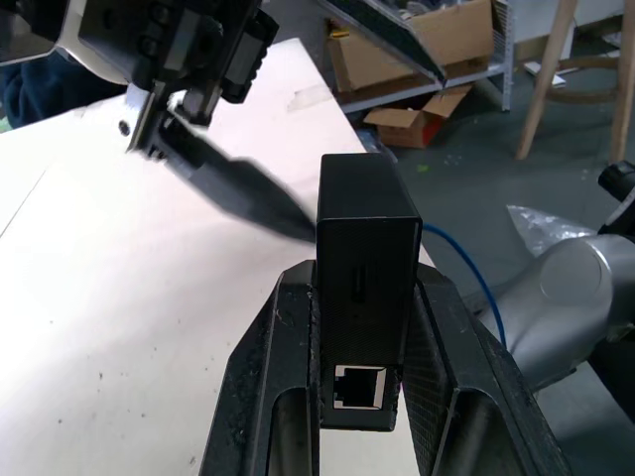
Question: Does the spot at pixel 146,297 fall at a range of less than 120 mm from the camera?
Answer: No

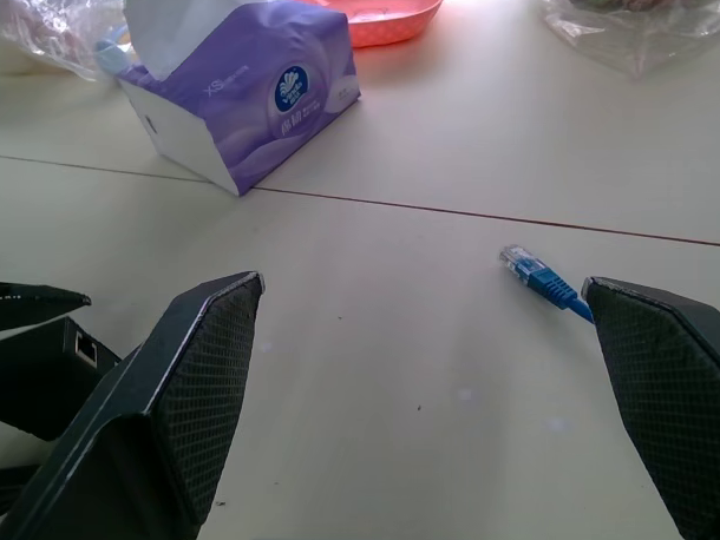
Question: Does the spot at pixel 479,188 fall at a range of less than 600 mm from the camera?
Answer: Yes

